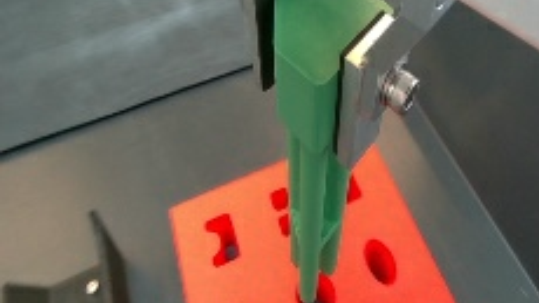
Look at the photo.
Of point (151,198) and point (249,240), point (249,240) is higher.
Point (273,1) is 28.9 centimeters above the work surface.
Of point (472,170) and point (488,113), point (488,113) is higher.
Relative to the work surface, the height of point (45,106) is 2.5 centimeters.
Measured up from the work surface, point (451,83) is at 6.0 centimeters.
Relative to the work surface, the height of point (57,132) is 0.0 centimeters.
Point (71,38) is 6.2 centimeters above the work surface.
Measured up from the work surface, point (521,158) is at 7.7 centimeters.
